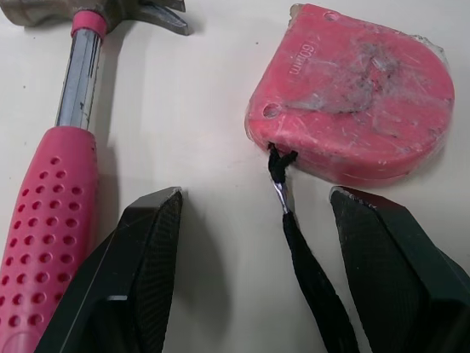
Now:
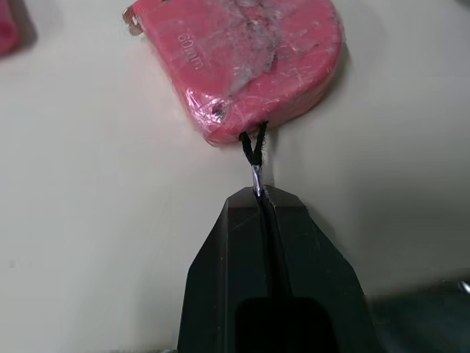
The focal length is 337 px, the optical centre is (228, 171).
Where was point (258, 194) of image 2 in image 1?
on the gripper
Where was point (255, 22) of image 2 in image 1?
moved
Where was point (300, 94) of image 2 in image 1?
moved
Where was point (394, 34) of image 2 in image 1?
out of view
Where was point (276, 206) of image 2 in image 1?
on the gripper
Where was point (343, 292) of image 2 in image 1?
on the gripper
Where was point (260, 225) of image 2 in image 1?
on the gripper
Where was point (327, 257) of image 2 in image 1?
on the gripper
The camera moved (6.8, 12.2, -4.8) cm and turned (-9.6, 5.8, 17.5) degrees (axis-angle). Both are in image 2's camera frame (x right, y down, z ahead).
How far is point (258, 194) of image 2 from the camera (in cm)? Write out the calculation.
In image 1: it moves with the camera, so can't triangulate
Depth by eye ~ 9.4 cm
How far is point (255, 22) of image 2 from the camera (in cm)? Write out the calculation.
In image 1: it moved, so can't triangulate
Depth by eye ~ 10.6 cm
